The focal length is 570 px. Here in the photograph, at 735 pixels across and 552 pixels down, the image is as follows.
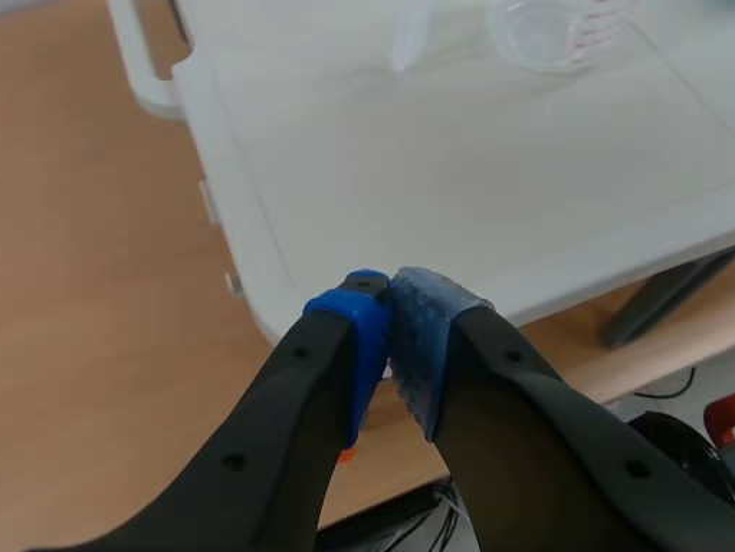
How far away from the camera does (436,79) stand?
1.093ft

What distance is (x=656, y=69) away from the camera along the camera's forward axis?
333 millimetres

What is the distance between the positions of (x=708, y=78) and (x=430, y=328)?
0.313 metres

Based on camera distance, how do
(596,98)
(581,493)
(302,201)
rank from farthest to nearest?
(596,98)
(302,201)
(581,493)

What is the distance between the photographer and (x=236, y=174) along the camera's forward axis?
298mm

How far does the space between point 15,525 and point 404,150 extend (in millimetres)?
415

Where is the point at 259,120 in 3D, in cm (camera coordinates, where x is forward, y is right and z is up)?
(31.4, -6.1, 8.8)

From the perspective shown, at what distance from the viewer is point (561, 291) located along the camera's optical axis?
27.6 centimetres

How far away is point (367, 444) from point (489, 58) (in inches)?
11.71

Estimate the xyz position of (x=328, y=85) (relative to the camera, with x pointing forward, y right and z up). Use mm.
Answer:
(329, -23, 112)

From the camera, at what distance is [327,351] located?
0.306 feet

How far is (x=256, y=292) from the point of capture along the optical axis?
267mm

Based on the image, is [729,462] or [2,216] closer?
[729,462]

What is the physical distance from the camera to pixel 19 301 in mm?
512

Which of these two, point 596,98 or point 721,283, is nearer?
point 596,98

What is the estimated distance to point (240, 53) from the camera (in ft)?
1.112

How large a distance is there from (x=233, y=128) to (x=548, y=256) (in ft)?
0.593

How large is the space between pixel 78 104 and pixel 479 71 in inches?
19.33

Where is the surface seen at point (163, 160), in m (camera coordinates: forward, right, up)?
(0.584, -0.215, 0.122)

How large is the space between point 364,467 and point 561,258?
0.249 m

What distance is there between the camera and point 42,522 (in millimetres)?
428

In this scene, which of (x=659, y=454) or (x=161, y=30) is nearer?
(x=659, y=454)

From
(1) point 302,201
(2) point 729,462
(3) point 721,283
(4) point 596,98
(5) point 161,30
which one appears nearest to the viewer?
(1) point 302,201
